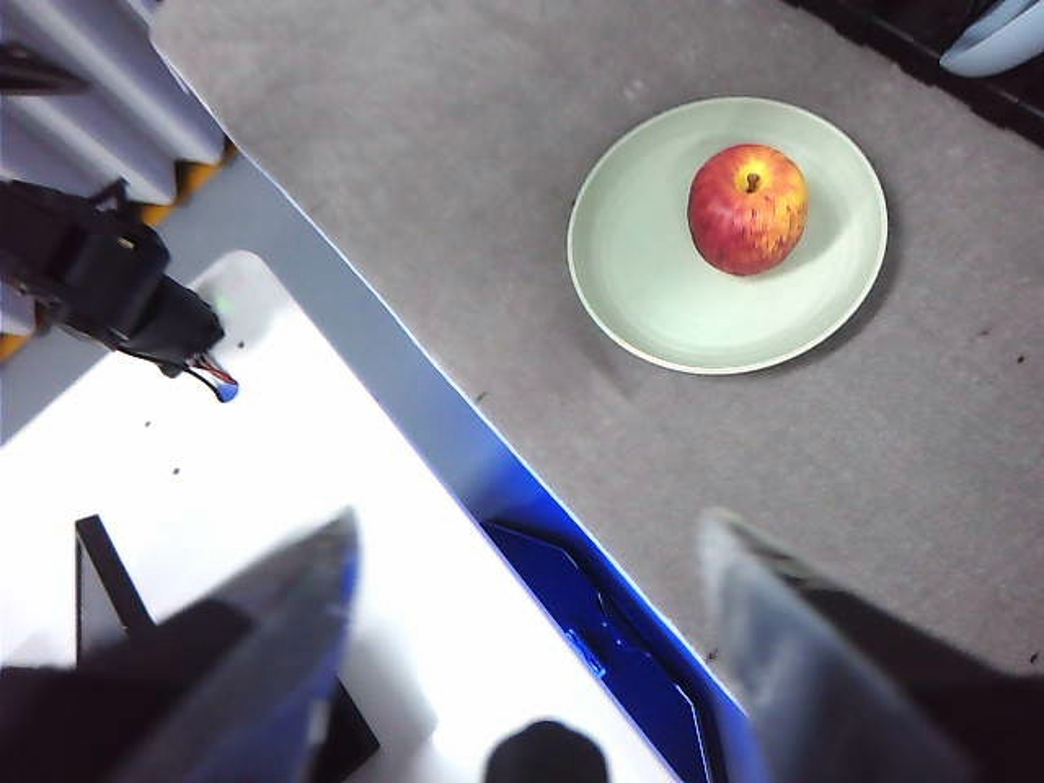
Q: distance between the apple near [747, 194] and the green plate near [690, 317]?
Approx. 3.5 in.
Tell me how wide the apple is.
Approx. 2.7 in.
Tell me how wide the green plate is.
Approx. 7.8 in.
